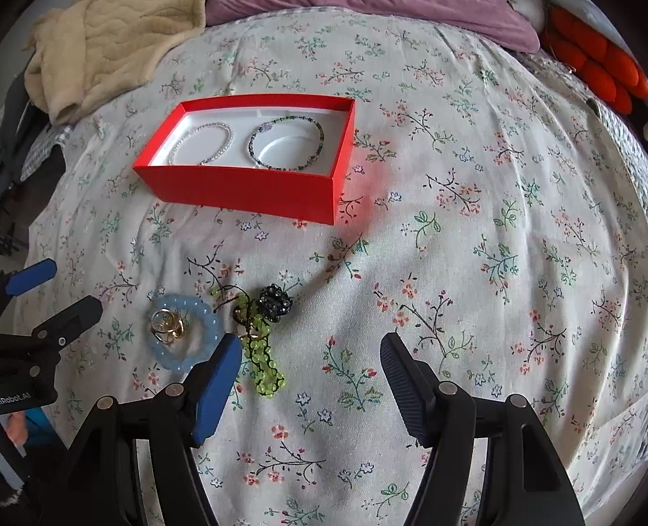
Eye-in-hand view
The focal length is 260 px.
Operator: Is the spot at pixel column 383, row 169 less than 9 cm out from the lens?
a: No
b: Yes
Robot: a: No
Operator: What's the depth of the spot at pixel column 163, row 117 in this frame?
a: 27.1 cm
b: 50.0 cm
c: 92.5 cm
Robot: a: 27.1 cm
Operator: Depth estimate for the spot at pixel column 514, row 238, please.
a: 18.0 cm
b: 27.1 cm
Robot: a: 18.0 cm
